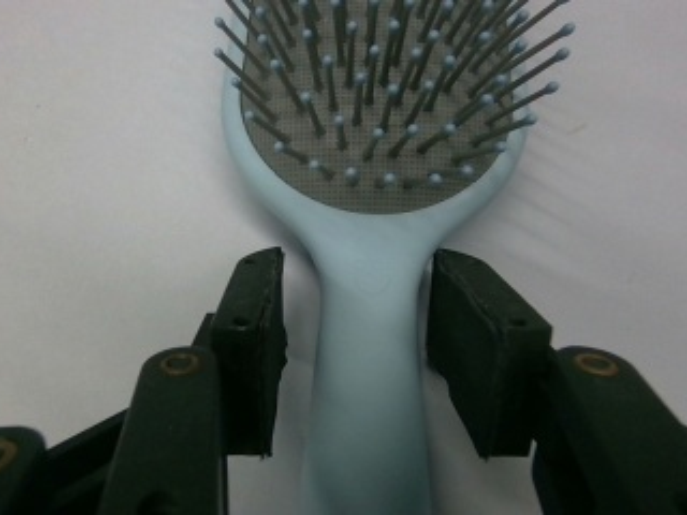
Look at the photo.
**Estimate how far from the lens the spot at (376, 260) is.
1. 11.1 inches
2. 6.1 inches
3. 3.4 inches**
3

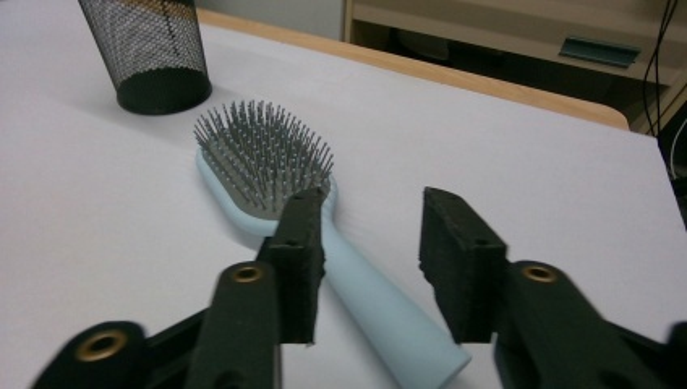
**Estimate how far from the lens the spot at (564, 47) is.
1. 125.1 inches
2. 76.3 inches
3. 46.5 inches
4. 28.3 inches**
3

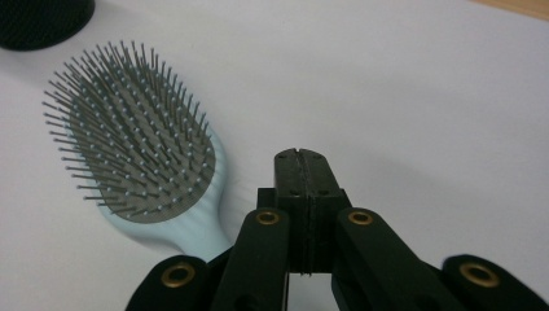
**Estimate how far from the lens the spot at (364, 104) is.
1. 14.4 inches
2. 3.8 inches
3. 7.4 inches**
3

